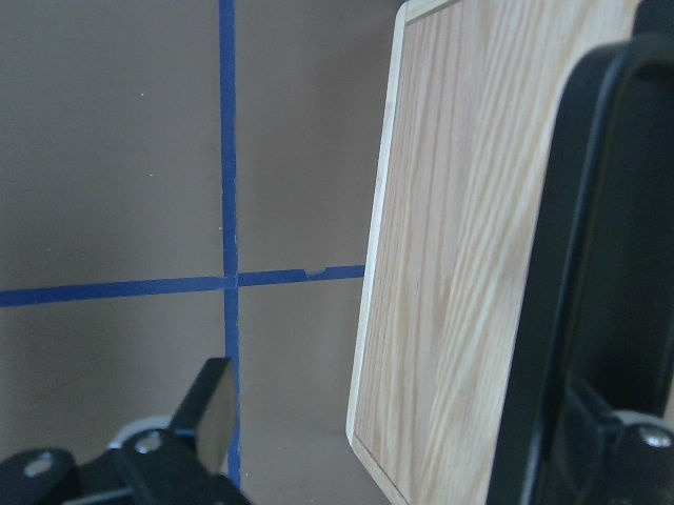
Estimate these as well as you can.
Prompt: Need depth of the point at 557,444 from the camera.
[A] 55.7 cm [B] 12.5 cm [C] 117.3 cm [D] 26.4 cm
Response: B

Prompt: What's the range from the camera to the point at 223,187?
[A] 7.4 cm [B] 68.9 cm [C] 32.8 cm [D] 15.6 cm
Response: C

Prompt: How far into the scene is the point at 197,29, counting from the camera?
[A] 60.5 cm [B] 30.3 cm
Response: B

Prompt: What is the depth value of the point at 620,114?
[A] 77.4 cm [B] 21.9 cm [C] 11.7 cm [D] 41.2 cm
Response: C

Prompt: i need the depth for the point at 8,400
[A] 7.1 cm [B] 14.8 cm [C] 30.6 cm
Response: C

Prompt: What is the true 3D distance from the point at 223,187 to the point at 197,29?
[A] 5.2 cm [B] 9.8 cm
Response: B

